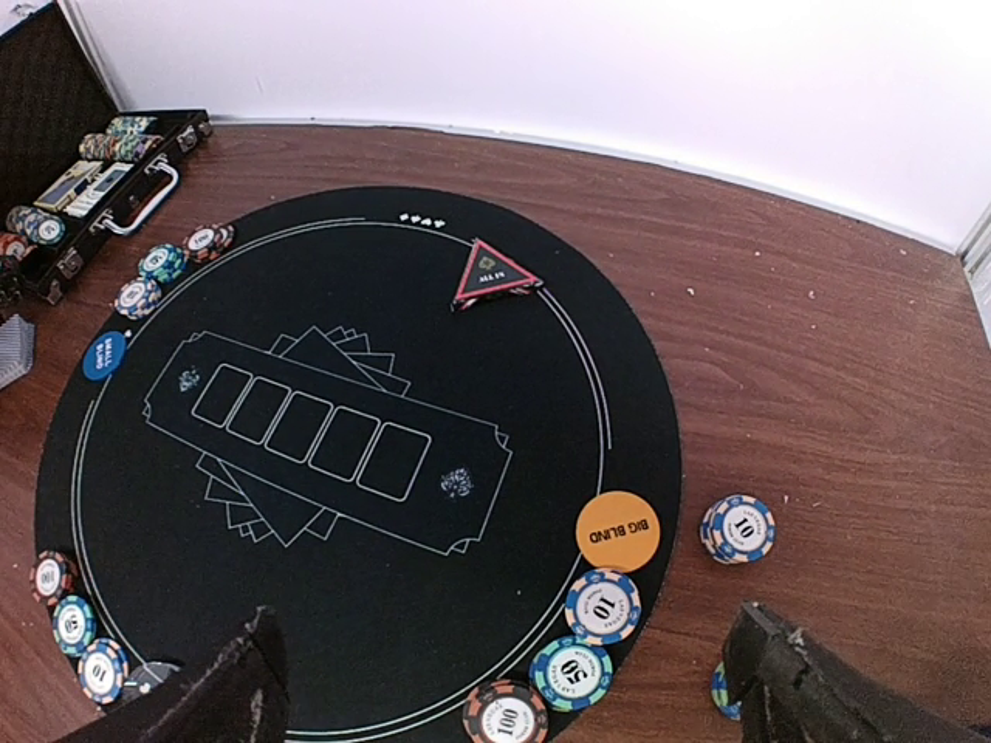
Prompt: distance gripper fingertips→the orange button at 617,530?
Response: 20.5cm

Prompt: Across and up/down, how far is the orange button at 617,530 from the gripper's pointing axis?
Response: 6.2cm right and 11.1cm down

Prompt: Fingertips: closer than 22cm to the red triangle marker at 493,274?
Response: nope

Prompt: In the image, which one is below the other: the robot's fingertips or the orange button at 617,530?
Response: the robot's fingertips

